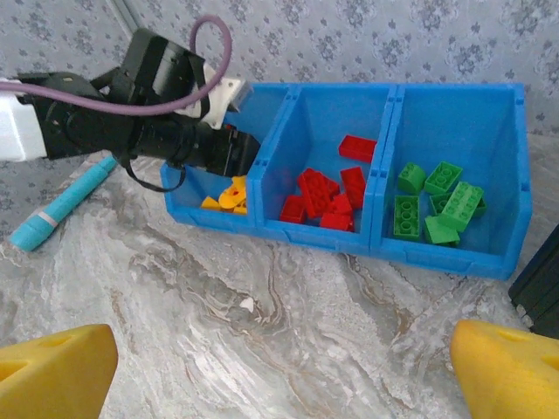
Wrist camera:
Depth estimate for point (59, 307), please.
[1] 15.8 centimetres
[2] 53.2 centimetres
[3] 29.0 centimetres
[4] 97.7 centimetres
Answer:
[2] 53.2 centimetres
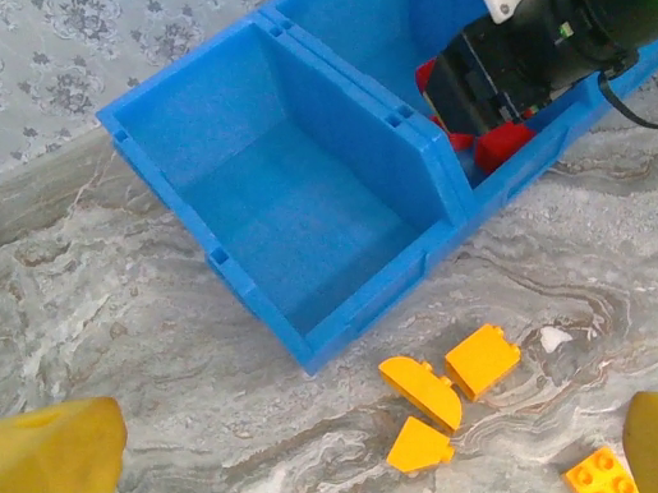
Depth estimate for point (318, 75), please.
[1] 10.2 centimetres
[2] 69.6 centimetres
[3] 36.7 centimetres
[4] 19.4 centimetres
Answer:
[3] 36.7 centimetres
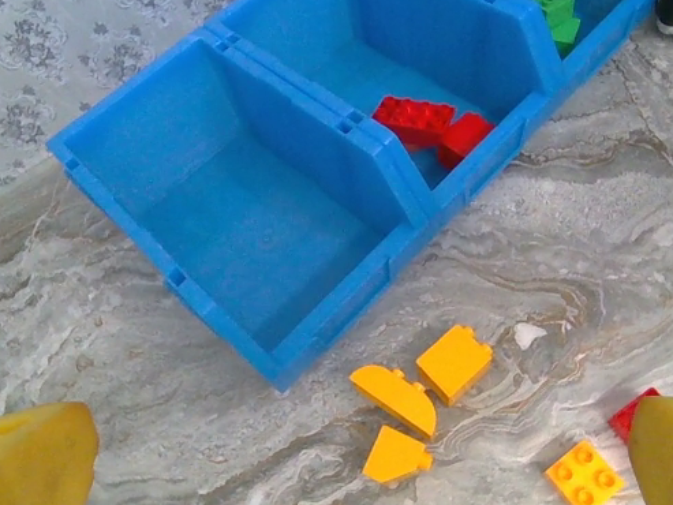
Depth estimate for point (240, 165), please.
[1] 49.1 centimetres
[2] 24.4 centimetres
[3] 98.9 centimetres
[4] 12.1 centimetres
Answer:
[1] 49.1 centimetres
